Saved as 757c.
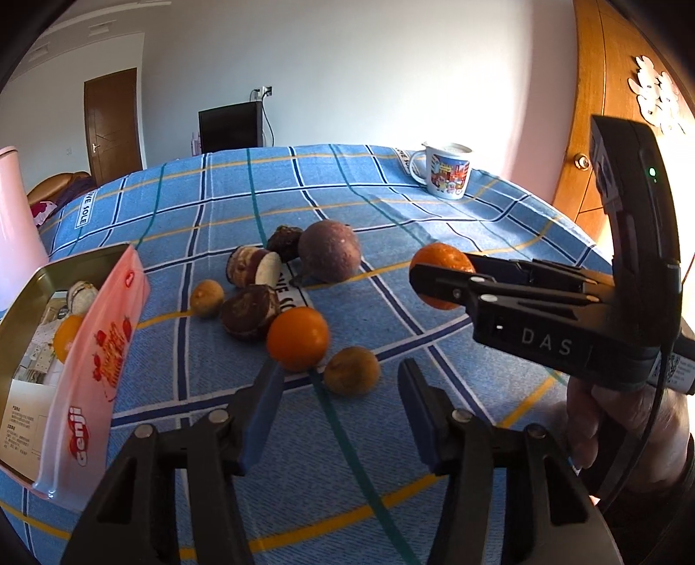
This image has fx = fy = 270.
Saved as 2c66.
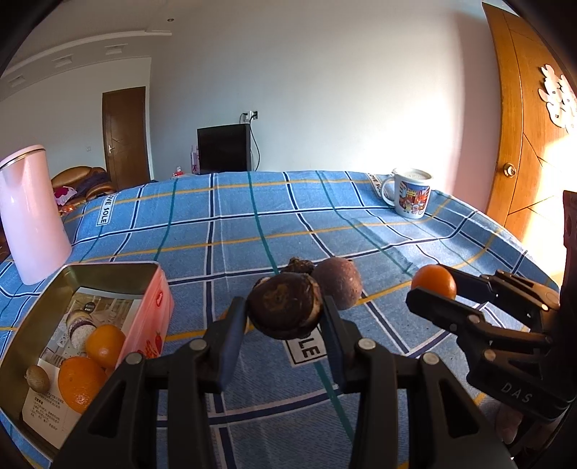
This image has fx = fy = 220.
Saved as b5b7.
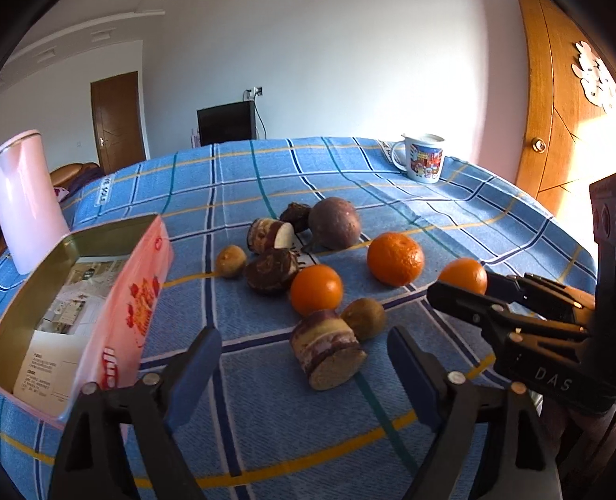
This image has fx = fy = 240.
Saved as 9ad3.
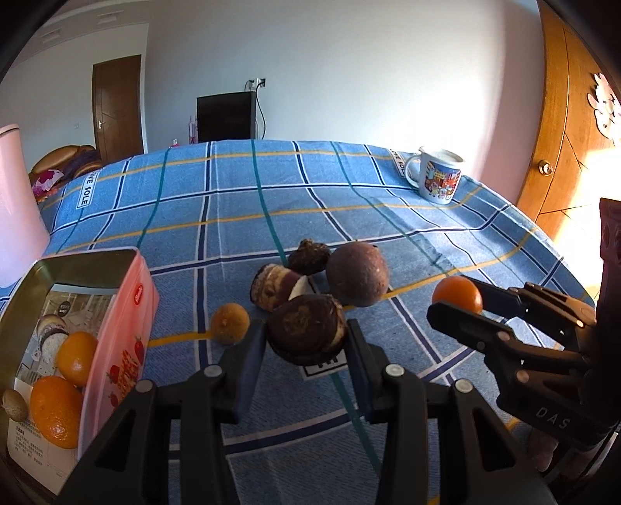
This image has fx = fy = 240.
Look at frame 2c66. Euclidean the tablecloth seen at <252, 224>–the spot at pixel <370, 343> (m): 0.31
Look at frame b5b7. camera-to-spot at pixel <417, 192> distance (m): 0.38
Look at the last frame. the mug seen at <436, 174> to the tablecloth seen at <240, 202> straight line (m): 0.34
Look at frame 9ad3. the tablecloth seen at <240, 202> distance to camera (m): 0.31
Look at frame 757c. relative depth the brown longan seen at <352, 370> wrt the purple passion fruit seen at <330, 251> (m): -0.06
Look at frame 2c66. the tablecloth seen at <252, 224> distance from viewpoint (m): 0.36
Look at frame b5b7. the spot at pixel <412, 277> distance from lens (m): 0.17
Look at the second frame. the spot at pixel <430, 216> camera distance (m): 0.42
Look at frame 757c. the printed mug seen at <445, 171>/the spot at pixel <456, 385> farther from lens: printed mug seen at <445, 171>
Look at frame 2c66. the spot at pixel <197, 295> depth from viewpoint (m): 0.21
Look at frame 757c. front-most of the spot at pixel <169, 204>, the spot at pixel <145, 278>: spot at pixel <145, 278>
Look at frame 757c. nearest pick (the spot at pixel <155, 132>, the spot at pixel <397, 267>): spot at pixel <397, 267>
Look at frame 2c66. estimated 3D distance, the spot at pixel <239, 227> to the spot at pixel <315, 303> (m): 0.27
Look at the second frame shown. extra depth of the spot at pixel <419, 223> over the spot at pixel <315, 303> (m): 0.29
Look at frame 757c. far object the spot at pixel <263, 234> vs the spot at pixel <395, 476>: spot at pixel <263, 234>
